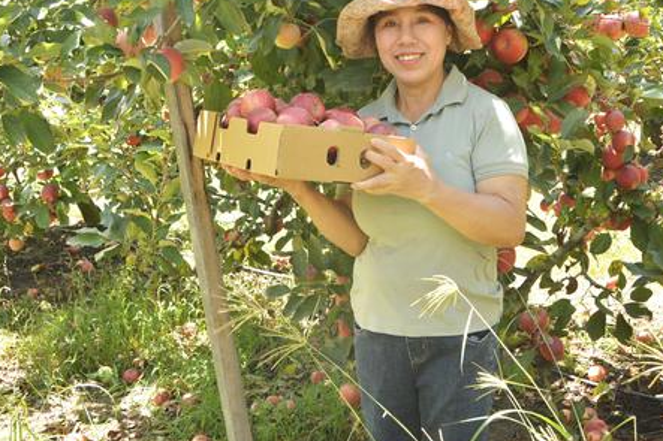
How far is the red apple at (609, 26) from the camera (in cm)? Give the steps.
Endpoints: (594, 28), (624, 28)
Physical size ≈ 7.4 cm
Size in the image = 624 - 594 = 30 px
Focal length ≈ 880 px
Depth = focal length * physical size / size in the image = 880 * 7.4 / 30 = 217.1 cm
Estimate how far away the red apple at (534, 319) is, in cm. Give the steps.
Endpoints: (518, 321), (549, 321)
Physical size ≈ 8.8 cm
Size in the image = 549 - 518 = 31 px
Depth = focal length * physical size / size in the image = 880 * 8.8 / 31 = 249.8 cm
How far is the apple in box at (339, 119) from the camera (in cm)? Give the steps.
Endpoints: (319, 124), (365, 127)
Physical size ≈ 8.4 cm
Size in the image = sqrt((365 - 319)^2 + (127 - 124)^2) = 46 px
Depth = focal length * physical size / size in the image = 880 * 8.4 / 46 = 160.7 cm
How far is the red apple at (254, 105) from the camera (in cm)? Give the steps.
Endpoints: (228, 107), (275, 101)
Physical size ≈ 9.1 cm
Size in the image = sqrt((275 - 228)^2 + (107 - 101)^2) = 47 px
Depth = focal length * physical size / size in the image = 880 * 9.1 / 47 = 170.4 cm
